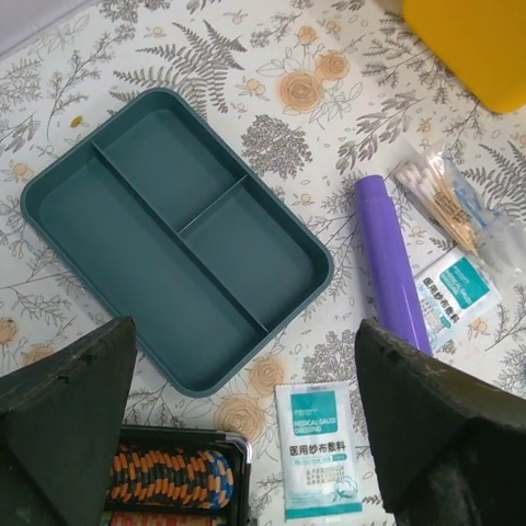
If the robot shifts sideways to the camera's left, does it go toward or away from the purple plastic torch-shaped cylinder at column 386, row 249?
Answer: away from
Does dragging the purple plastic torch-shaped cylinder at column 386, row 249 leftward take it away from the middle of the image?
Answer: no
